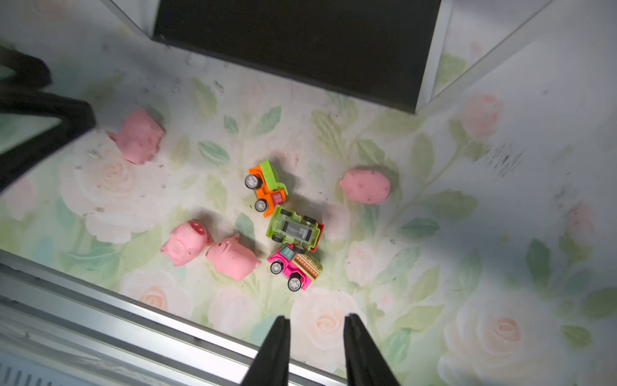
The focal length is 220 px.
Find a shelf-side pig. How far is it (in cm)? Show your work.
Location: (365, 185)
Edges: (341, 178), (390, 191)
Size in pixels = √((390 − 341)² + (191 − 178)²) = 51 px
Physical size ≈ 4.8 cm
Distance from the camera = focal length × physical size / size in pixels = 220 × 4.8 / 51 = 20.7 cm
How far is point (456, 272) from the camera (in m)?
0.240
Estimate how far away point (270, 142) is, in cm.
23.6
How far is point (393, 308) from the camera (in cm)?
23.9
